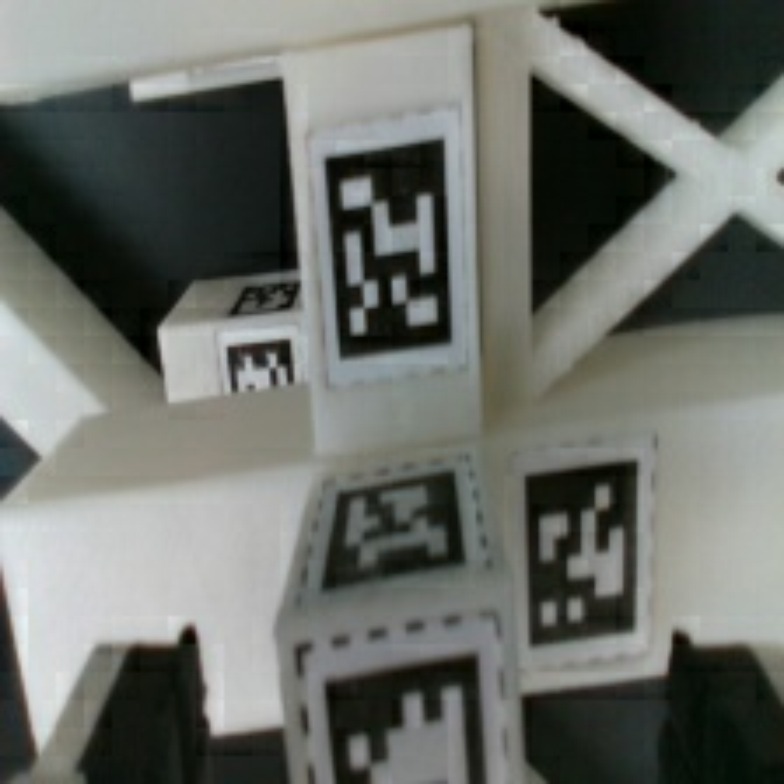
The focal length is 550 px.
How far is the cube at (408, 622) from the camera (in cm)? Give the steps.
Actual size ≈ 3.0 cm
Opposite edges: (277, 633), (511, 615)
Size in the image = sqrt((511 - 277)^2 + (633 - 615)^2) = 235 px
Depth = focal length * actual size / size in the image = 550 * 3.0 / 235 = 7.0 cm
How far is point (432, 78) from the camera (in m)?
0.090
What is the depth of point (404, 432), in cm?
10.1
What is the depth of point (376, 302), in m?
0.097
